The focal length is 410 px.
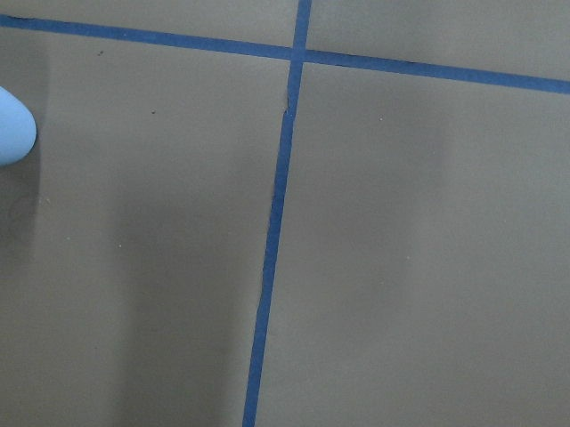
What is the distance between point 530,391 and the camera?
331 millimetres

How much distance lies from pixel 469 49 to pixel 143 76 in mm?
263

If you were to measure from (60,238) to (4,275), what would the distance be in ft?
0.185

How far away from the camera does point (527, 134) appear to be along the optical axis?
32.8 centimetres

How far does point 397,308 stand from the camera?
1.092 feet

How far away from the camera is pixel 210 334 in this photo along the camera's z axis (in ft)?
1.106

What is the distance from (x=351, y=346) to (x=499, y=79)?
245 mm

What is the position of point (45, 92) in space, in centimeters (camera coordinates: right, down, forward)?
(-19.7, -9.8, 33.7)

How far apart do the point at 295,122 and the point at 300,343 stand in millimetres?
180

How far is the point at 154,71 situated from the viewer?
334 mm

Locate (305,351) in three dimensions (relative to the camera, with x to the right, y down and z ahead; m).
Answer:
(0.016, 0.114, 0.335)

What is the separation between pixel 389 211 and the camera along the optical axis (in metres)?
0.332

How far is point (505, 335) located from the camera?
33.1 cm

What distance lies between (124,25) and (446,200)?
0.297 meters

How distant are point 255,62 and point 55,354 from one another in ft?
0.955

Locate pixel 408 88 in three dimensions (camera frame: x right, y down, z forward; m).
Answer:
(0.098, -0.099, 0.329)

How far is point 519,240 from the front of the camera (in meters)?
0.329

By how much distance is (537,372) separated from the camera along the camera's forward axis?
1.086 feet
